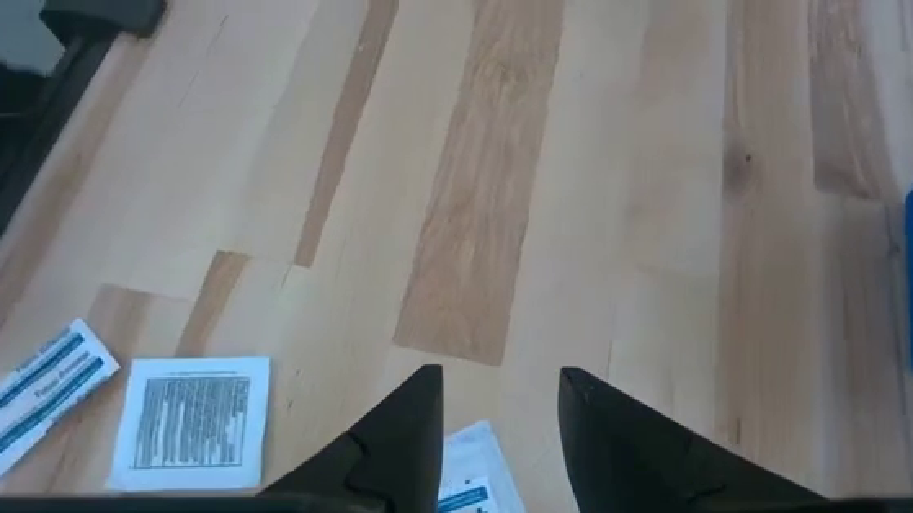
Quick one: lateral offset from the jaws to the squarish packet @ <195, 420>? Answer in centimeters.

Best guess: 10.9 cm left.

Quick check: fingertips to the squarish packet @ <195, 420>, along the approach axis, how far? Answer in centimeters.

7.6 cm more.

